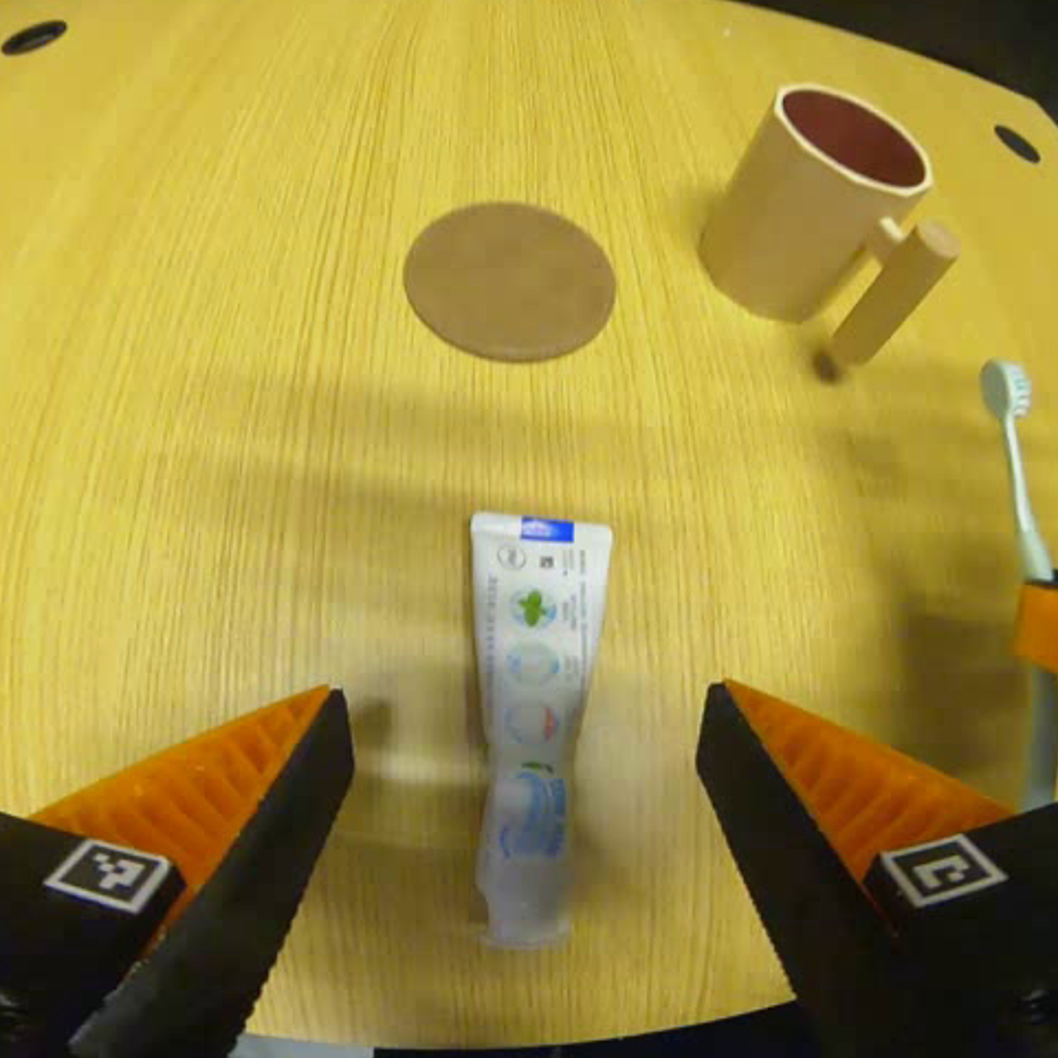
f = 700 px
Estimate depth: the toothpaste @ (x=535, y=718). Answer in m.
roughly 0.197 m

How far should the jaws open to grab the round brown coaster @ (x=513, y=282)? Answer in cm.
roughly 9.2 cm

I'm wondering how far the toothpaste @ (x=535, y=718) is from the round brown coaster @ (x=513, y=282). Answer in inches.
roughly 7.7 in

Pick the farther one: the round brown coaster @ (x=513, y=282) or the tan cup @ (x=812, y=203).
the round brown coaster

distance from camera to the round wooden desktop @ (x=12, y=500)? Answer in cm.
roughly 21.2 cm

